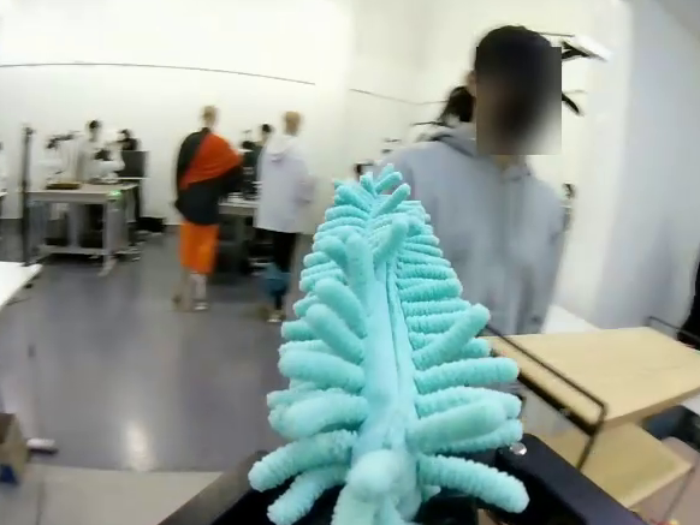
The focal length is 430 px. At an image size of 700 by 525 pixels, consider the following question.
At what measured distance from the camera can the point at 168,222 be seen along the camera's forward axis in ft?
17.082

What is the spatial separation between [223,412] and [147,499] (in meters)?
0.729

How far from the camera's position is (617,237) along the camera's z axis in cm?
178.9

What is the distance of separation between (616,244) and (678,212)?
0.604 m

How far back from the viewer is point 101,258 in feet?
13.896

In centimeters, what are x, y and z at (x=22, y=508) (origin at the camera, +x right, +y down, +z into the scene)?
(-132.3, 95.5, 116.6)

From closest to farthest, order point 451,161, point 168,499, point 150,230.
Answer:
1. point 451,161
2. point 168,499
3. point 150,230

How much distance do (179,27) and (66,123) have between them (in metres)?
1.765

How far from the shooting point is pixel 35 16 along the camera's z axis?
3.662m

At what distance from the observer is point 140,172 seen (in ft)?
14.277

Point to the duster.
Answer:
(384, 358)

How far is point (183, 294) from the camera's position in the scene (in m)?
3.441

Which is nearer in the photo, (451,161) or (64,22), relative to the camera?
(451,161)

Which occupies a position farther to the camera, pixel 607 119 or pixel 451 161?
pixel 607 119

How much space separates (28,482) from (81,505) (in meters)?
0.299

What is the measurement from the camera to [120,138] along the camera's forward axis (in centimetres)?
421.2

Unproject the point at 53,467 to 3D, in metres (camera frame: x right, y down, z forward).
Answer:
(-1.321, 0.883, 1.449)

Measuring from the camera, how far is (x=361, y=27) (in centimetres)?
526.8

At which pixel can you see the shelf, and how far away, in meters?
[600,363], 0.458 meters
